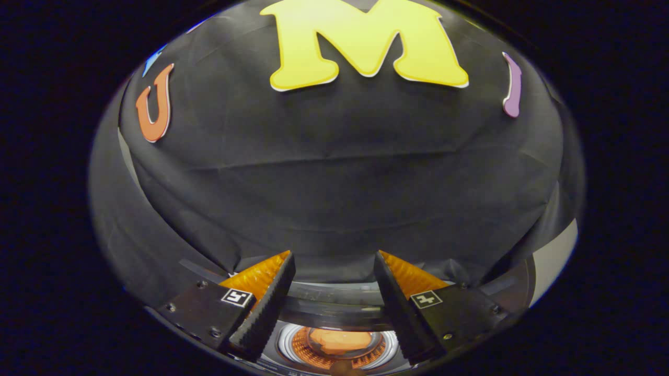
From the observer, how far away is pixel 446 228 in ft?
1.65

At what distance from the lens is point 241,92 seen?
9.18 inches

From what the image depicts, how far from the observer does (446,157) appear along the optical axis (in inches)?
12.75

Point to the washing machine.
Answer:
(334, 305)

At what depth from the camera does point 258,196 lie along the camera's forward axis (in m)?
0.44

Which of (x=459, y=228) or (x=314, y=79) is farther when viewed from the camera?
(x=459, y=228)

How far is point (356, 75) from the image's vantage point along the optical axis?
0.721 ft

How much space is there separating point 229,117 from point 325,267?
0.72 meters

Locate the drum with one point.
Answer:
(313, 351)

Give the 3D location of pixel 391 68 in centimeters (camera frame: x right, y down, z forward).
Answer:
(8.9, -23.8, 20.1)

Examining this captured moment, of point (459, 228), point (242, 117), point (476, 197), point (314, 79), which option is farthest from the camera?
point (459, 228)

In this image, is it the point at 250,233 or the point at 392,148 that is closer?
the point at 392,148

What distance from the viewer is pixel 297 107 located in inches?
10.54

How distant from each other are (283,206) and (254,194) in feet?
0.31

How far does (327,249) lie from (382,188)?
385 millimetres

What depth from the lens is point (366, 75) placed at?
218 millimetres

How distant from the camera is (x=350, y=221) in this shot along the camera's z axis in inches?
19.42

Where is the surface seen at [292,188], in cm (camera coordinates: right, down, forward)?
(-11.8, -0.3, 41.5)

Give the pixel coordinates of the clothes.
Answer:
(339, 340)

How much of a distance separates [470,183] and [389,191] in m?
0.25
